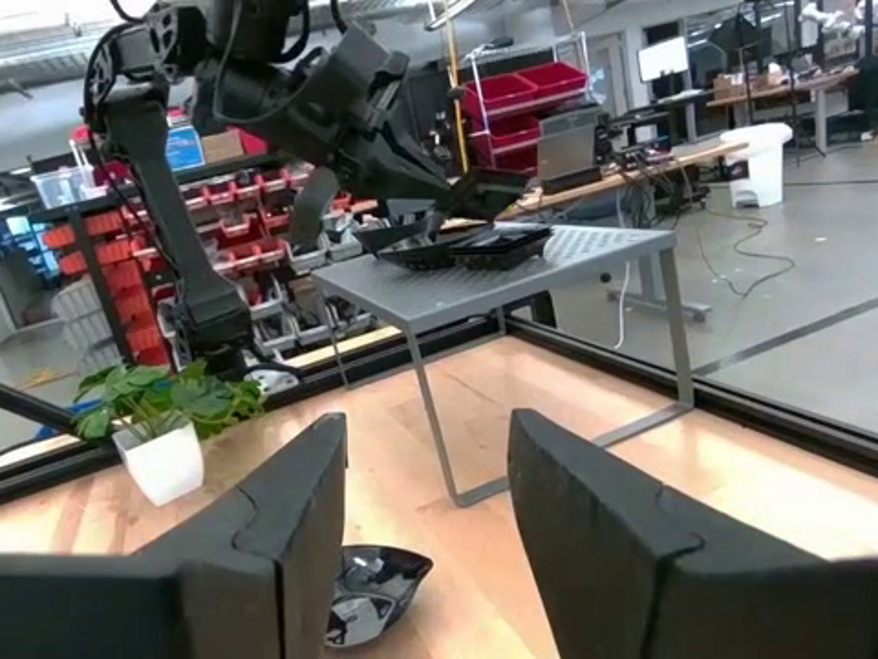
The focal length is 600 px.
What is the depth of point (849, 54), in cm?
441.9
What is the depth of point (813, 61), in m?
4.449
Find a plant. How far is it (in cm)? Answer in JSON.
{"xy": [156, 401], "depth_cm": 54.3}
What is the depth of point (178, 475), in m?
0.546
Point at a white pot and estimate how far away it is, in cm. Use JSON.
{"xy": [165, 460], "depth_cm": 53.8}
